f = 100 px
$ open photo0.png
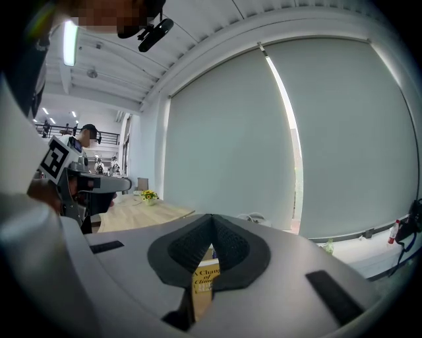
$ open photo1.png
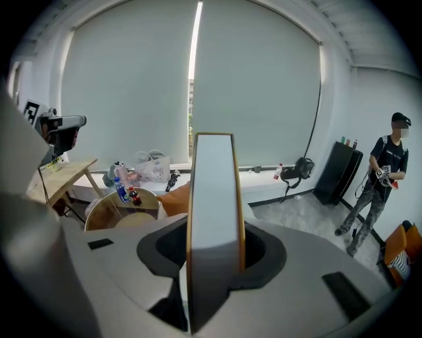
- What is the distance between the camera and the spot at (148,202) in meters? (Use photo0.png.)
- Approx. 0.93 m
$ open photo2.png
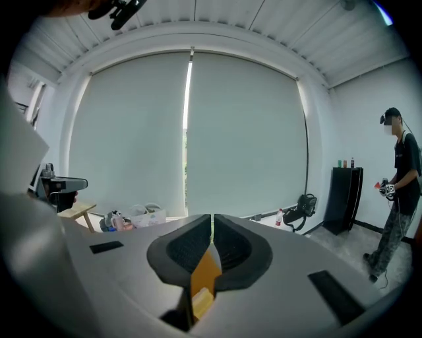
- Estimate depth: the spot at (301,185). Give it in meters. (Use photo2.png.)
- Approx. 1.15 m
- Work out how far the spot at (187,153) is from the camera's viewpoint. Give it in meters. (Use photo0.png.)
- Approx. 1.29 m
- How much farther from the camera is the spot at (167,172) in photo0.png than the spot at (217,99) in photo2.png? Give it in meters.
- 0.66 m
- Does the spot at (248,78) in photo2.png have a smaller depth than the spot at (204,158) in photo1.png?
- No
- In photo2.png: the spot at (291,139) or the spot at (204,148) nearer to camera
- The spot at (204,148)
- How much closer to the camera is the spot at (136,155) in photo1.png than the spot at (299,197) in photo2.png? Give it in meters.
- 0.27 m
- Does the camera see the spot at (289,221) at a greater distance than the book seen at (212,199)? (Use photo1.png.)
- Yes
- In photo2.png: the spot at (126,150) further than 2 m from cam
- No
